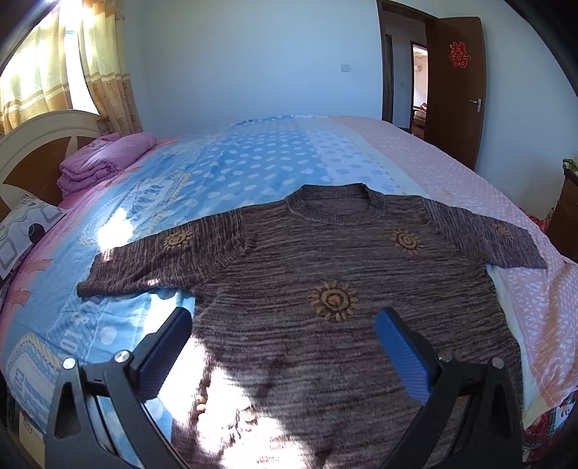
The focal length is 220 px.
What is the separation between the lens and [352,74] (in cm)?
162.9

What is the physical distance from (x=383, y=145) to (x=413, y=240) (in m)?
0.480

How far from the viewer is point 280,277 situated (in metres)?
0.240

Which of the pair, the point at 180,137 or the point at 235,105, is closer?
the point at 180,137

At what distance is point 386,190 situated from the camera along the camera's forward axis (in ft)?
1.296

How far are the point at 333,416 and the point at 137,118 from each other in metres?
2.234

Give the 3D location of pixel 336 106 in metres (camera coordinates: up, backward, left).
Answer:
(1.406, -1.863, -0.547)

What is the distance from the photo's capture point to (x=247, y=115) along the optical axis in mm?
1891

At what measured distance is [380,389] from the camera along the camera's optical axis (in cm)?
14.9

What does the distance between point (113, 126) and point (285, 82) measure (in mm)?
1564

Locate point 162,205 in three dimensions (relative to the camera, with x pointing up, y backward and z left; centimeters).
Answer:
(8.3, -40.2, 24.5)

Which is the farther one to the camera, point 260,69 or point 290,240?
point 260,69

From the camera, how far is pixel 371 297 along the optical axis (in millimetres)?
216

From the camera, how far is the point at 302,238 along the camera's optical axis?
28.4 centimetres

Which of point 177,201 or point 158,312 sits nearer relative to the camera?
point 158,312

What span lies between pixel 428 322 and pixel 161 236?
386 millimetres

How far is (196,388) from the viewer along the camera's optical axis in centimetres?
16.1

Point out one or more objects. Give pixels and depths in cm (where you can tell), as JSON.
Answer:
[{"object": "pillow", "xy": [22, 231]}, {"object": "folded pink blanket", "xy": [105, 162], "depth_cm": 68.0}, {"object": "bed", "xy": [253, 162], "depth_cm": 51.8}, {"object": "brown knit sweater", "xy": [325, 260], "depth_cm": 25.1}]
